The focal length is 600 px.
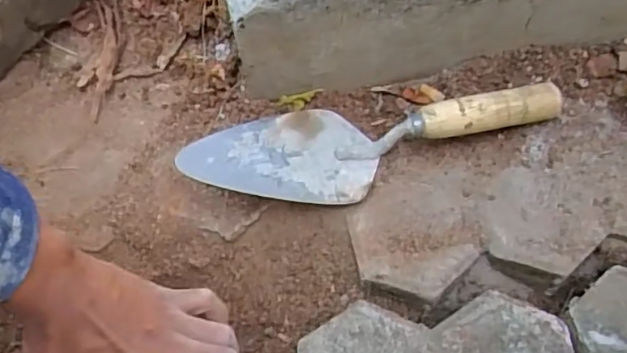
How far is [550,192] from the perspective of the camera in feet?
1.623

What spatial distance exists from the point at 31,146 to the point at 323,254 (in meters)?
0.283

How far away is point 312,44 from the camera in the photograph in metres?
0.498

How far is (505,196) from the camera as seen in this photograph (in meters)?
0.496

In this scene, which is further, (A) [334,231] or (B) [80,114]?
(B) [80,114]

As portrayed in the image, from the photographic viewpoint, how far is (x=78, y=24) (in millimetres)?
622

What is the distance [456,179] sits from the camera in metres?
0.510

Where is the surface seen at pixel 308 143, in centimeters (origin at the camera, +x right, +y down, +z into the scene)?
(-0.4, -2.8, 50.8)

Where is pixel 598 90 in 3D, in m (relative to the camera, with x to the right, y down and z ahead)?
(0.257, -0.078, 0.544)

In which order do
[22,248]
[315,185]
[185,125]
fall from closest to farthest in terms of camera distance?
[22,248] → [315,185] → [185,125]

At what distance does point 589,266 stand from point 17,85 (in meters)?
0.547

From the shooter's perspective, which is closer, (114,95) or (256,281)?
(256,281)

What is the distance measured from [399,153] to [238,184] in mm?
147

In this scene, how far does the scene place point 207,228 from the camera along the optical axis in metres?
0.498

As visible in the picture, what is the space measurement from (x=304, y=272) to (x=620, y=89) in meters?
0.327

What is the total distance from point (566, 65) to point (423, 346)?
0.296 metres

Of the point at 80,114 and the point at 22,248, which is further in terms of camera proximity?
the point at 80,114

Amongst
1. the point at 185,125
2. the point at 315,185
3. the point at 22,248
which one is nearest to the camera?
the point at 22,248

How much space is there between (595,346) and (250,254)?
27.1 cm

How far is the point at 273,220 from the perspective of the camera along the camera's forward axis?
1.662ft

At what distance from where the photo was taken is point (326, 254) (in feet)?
1.657

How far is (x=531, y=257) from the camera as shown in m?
0.472

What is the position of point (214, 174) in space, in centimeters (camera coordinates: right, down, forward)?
(-7.6, -0.2, 46.5)
